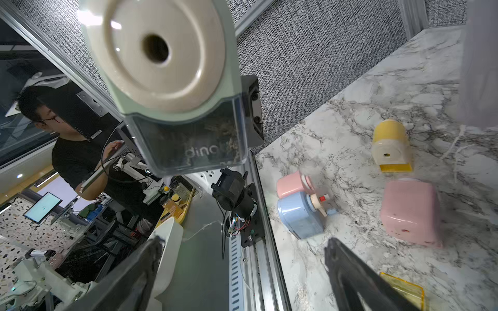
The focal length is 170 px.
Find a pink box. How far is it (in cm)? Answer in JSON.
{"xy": [410, 218], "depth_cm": 22.3}
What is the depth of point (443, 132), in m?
0.34
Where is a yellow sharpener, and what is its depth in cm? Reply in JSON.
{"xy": [391, 153], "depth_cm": 30.7}
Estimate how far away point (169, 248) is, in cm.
61.3
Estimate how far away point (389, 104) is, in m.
0.47
